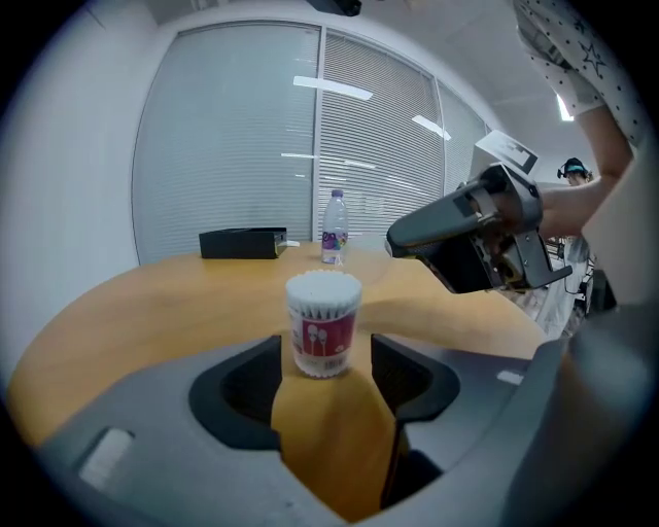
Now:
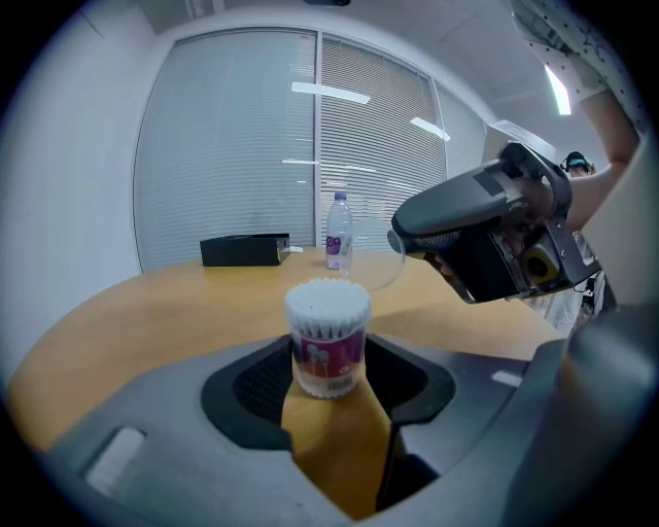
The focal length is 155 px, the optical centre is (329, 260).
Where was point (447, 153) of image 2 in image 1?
[446, 153]
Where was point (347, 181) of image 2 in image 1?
[346, 177]
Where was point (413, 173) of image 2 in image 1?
[412, 171]
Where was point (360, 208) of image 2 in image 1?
[358, 204]
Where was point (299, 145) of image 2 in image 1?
[298, 140]
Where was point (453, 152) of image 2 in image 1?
[452, 152]
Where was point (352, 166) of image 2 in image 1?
[351, 162]
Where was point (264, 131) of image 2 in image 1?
[264, 125]
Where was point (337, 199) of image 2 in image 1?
[333, 196]
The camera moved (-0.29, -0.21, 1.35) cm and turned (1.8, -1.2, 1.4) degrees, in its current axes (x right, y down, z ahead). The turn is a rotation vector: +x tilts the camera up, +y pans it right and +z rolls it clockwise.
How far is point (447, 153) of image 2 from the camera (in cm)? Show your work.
Match in image 1: (446, 153)
Lens distortion: too large to triangulate
Estimated depth ≈ 102.0 cm
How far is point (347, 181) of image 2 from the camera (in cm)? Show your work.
Match in image 1: (346, 177)
Lens distortion: small
Corrected for the turn = (346, 177) rotated by (-1.8, 1.2, -1.4) degrees = (347, 183)
Shift in y = 183 − 181 = 2 px, too small to triangulate
Estimated depth ≈ 84.4 cm
